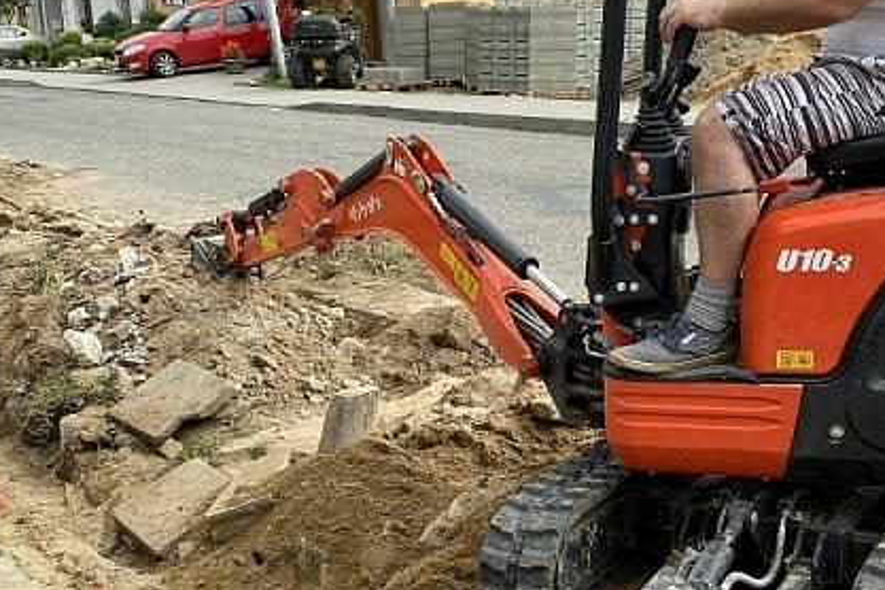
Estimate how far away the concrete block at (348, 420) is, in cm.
573.8
